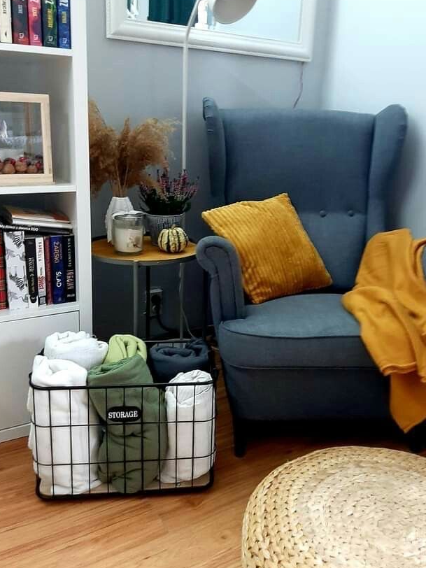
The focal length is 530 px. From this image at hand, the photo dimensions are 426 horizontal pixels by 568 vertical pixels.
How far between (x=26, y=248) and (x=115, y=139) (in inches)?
18.1

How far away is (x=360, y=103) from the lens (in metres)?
2.19

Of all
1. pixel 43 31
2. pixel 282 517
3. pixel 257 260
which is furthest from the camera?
pixel 257 260

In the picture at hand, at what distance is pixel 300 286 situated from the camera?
1.80 m

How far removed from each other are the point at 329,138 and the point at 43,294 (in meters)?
1.18

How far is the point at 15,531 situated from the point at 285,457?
2.55 feet

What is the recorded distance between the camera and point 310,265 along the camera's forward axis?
1809 mm

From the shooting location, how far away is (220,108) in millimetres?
2135

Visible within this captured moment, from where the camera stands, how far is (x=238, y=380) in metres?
1.51

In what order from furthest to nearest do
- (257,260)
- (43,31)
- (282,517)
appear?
(257,260), (43,31), (282,517)

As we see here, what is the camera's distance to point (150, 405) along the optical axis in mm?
1378

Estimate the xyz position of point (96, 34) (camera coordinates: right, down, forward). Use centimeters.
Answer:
(-41, -87, 182)

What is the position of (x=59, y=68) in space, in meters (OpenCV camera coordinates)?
(-0.45, -0.63, 1.52)

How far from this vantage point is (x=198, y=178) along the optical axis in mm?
2088

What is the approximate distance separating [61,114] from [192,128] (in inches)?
26.0

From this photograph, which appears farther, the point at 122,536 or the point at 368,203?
the point at 368,203

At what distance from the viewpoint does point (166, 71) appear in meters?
1.99

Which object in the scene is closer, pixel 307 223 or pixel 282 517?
pixel 282 517

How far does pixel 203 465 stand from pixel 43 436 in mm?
433

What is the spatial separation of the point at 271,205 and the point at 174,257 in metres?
0.41

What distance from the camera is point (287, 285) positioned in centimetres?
176

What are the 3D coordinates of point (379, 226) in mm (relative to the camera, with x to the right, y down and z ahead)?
(624, -214, 1983)
